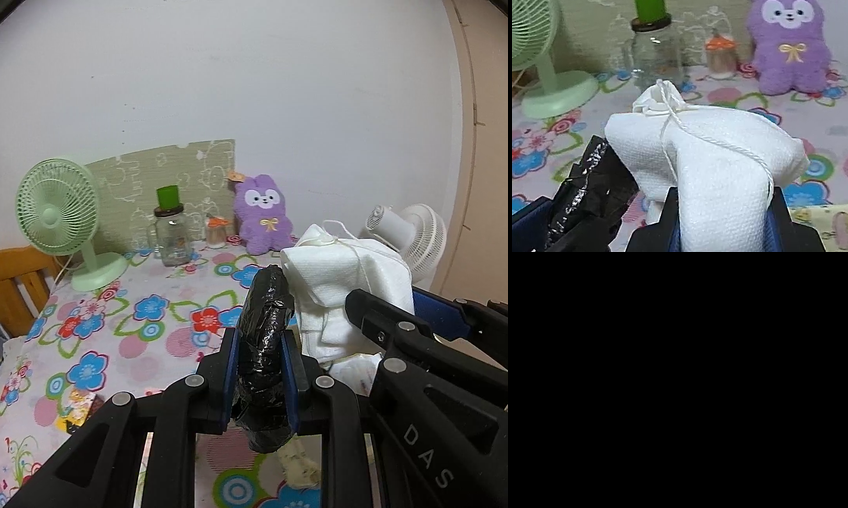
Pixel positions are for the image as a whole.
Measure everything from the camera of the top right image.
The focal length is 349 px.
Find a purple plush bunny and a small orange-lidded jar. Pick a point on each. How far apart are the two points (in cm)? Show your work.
Purple plush bunny: pixel (789, 35), depth ≈ 55.8 cm
Small orange-lidded jar: pixel (720, 54), depth ≈ 61.9 cm
Offset in the image plane ≈ 11.6 cm
Depth offset = 61.9 - 55.8 = 6.1 cm
Total distance = √(offset in the image plane² + depth offset²) = √(11.6² + 6.1²) = 13.1 cm
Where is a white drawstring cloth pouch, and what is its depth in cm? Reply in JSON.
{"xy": [716, 164], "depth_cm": 10.4}
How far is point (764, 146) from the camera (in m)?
0.110
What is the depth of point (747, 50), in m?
0.706
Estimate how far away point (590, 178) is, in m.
0.131
